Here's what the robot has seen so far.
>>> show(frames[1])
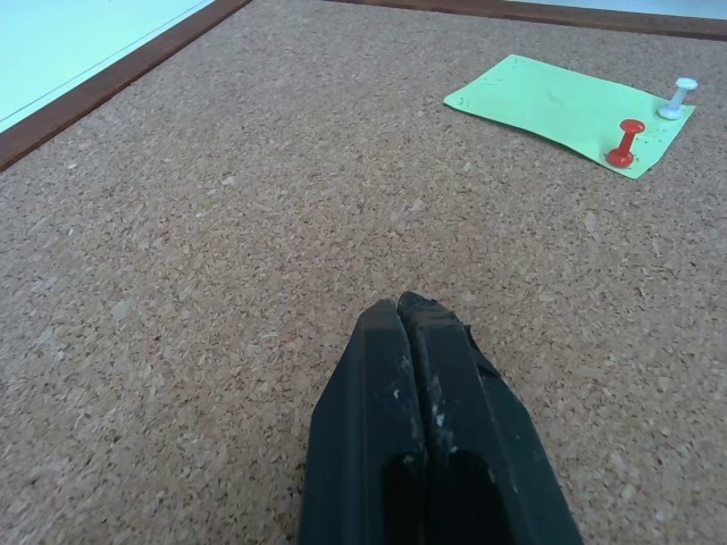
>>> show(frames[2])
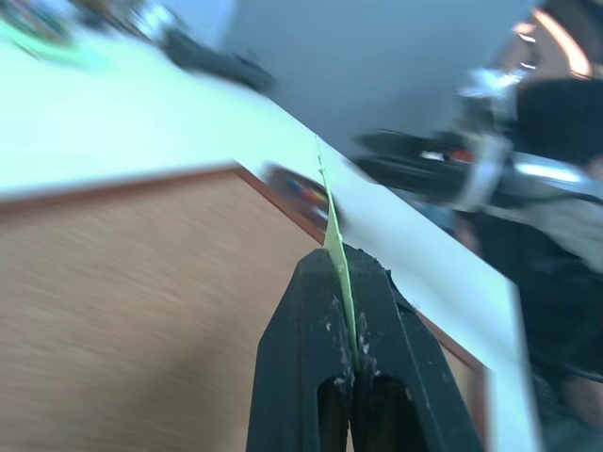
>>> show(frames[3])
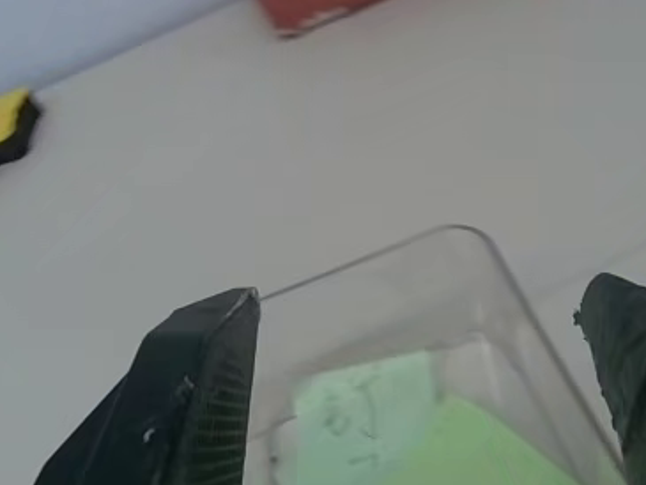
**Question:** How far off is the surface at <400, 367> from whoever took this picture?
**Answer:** 25.6cm.

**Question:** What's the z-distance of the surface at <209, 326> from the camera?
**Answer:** 8.3cm.

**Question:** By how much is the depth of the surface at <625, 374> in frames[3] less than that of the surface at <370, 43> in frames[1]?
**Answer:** 12.2cm.

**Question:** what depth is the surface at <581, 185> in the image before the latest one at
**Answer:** 31.2cm.

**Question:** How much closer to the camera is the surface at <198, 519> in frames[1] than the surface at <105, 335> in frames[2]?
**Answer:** 7.5cm.

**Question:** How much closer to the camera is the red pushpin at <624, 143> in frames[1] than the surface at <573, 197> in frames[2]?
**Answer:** 17.4cm.

